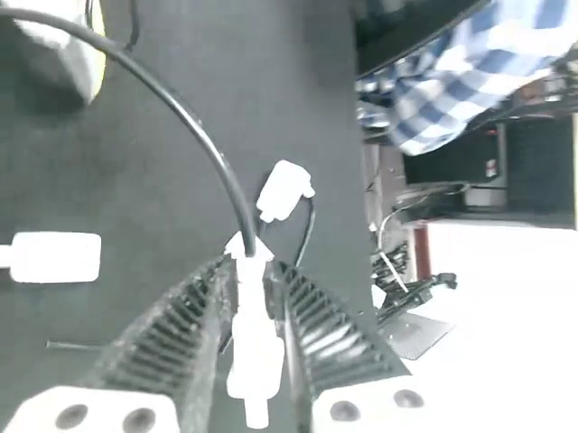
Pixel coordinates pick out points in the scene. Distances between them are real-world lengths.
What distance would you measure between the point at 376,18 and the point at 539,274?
1.109m

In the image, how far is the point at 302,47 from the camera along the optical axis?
42.5 cm

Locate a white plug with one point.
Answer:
(251, 346)

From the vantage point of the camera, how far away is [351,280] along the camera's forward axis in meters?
0.475

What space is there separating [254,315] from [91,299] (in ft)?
0.687

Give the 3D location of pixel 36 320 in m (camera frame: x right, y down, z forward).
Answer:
(-0.163, 0.072, 0.271)

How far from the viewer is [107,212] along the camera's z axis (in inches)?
11.79

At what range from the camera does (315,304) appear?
0.108 metres

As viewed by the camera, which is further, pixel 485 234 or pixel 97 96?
pixel 485 234

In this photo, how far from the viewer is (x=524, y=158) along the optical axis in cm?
135.3

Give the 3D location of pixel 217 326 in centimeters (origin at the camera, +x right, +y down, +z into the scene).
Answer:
(-1.7, 3.0, 10.6)

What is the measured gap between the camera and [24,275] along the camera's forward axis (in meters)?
0.262

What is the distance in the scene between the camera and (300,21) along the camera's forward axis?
1.386ft

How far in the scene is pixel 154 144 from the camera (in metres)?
0.323

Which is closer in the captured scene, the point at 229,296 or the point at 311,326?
the point at 311,326

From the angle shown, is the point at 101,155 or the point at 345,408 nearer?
the point at 345,408

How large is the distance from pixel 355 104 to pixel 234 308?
40.0 cm

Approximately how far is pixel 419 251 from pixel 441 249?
93mm
